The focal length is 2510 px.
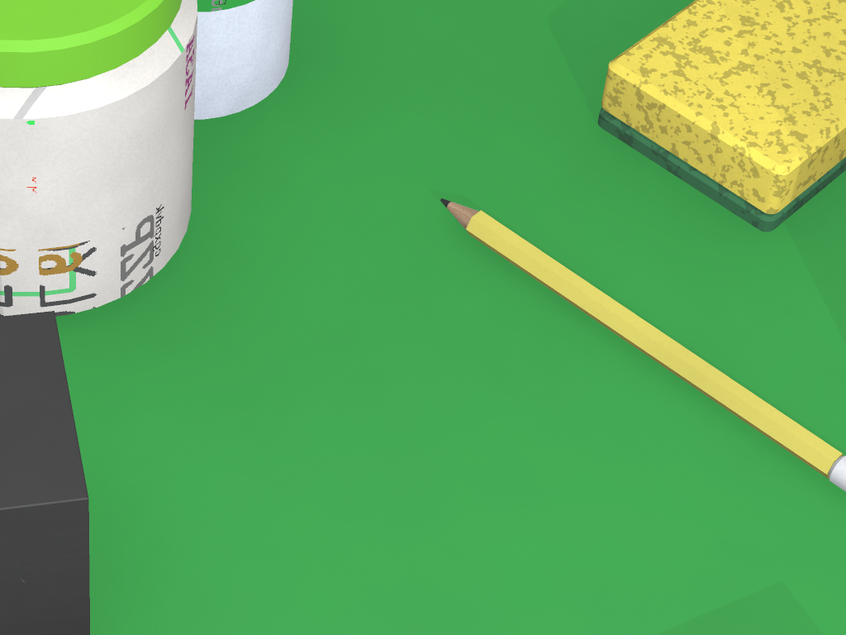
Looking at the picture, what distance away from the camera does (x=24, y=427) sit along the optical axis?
1.842ft

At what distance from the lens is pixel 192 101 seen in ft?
2.131

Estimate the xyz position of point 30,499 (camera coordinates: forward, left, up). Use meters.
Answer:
(0.548, 0.085, -0.040)

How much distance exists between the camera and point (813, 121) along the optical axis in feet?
2.314

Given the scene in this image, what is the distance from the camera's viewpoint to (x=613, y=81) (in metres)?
0.718

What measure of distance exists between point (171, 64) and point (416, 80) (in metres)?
0.134

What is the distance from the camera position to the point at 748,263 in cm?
70.0

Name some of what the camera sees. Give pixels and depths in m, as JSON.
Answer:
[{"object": "pencil", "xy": [653, 343], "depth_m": 0.666}]

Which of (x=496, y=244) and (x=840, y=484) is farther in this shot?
(x=496, y=244)

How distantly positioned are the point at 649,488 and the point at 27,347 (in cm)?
16.6

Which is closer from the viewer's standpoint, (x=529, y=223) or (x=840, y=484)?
(x=840, y=484)

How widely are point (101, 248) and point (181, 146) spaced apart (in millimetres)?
34

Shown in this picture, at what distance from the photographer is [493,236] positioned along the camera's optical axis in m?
0.689

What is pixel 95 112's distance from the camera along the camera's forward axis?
1.995ft

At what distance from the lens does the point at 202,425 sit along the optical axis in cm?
64.2

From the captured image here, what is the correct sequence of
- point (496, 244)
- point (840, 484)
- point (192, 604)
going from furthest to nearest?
point (496, 244) → point (840, 484) → point (192, 604)

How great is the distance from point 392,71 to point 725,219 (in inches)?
4.30

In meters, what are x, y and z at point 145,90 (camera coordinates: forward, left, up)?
(0.615, 0.068, 0.056)
